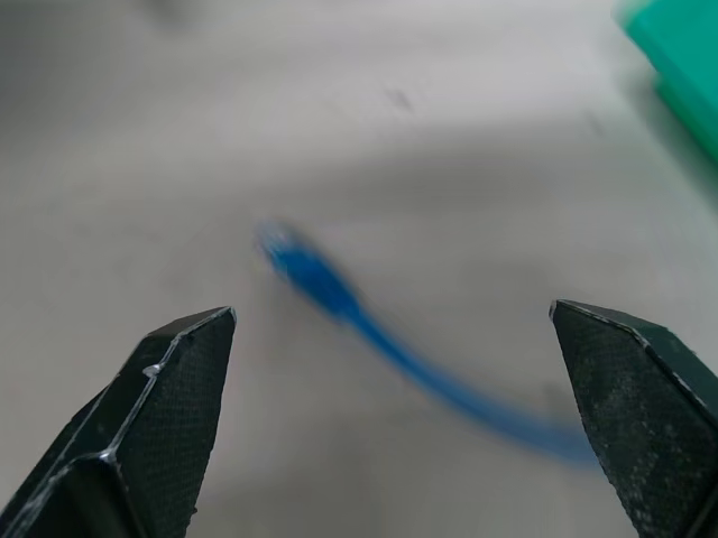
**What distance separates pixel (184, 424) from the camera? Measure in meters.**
Approximately 0.074 meters.

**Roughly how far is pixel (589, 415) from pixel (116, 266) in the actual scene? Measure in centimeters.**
It comes to 12.6 centimeters.

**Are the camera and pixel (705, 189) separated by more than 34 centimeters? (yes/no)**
no

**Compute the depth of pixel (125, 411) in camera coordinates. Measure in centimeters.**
Maybe 6.1 centimeters.

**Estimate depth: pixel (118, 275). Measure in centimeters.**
Pixel (118, 275) sits about 12.7 centimeters away.

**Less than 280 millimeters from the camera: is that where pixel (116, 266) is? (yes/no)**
yes

